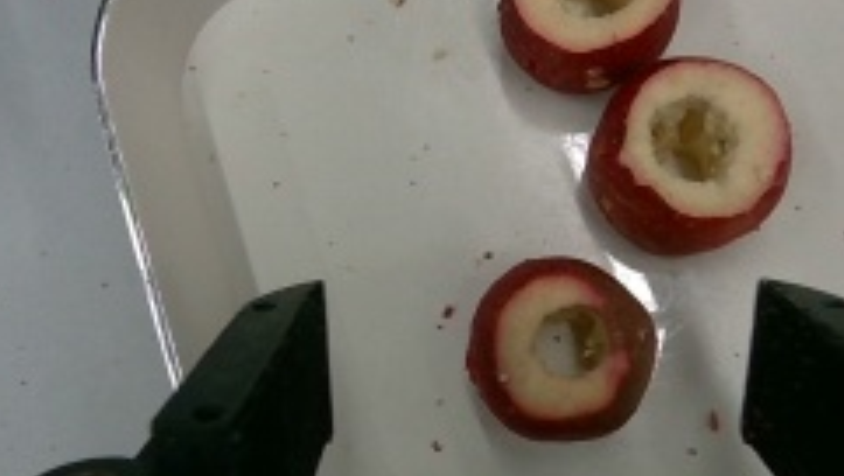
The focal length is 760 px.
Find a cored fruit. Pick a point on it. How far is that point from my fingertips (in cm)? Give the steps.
Where the fingertips would meet: pixel (531, 327), depth ≈ 11.2 cm
Cored fruit: pixel (562, 344), depth ≈ 11.9 cm
Ahead = object depth - fingertip depth = 11.9 - 11.2 = 0.7 cm
Right of the fingertips ≈ 0.5 cm
Down from the fingertips ≈ 0.3 cm
Total distance = sqrt(ahead^2 + right^2 + down^2) = sqrt(0.7^2 + 0.5^2 + 0.3^2) = 0.9 cm
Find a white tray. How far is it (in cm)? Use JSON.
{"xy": [372, 155], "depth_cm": 13.8}
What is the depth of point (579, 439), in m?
0.114
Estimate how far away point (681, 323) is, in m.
0.129
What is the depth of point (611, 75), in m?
0.124
